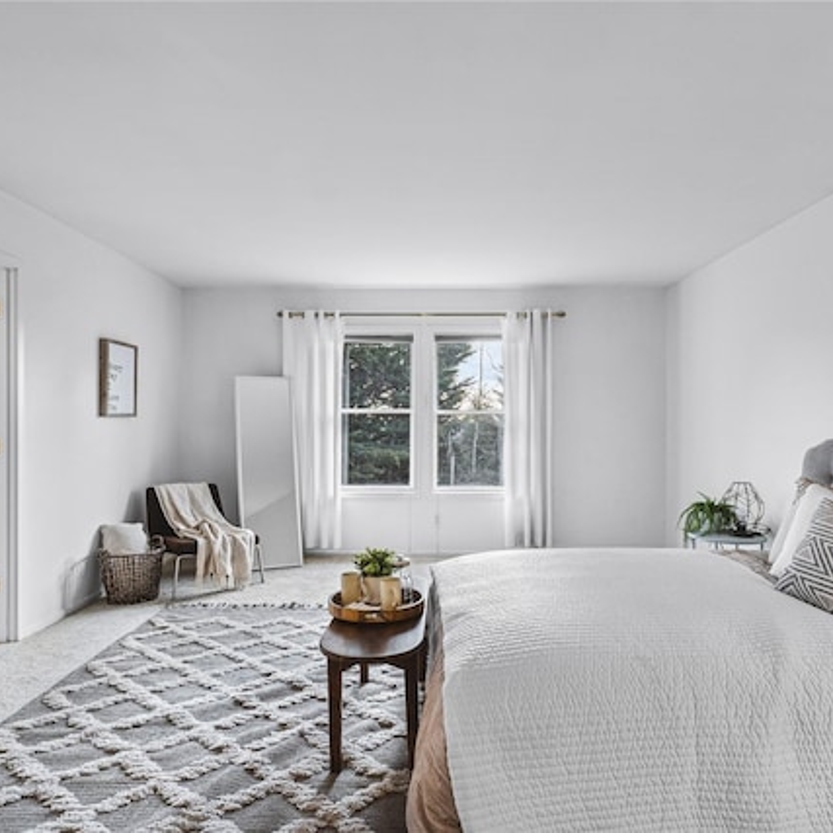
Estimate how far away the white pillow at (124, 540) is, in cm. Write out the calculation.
Edge pixels: (99, 538), (148, 538)
Physical span ~ 33.9 cm
Apparent span = 148 - 99 = 49 px
Focal length ~ 690 px
Depth = focal length * physical span / apparent span = 690 * 33.9 / 49 = 477.4 cm
